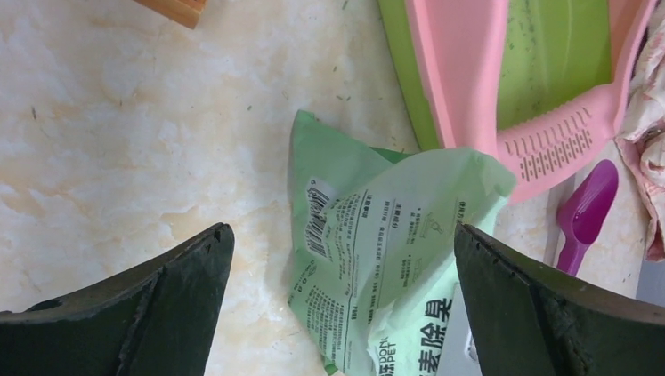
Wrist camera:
- litter box (x, y): column 466, row 52
- 3D distance between the surface at column 149, row 319 and the surface at column 376, row 292: 22.1 cm.
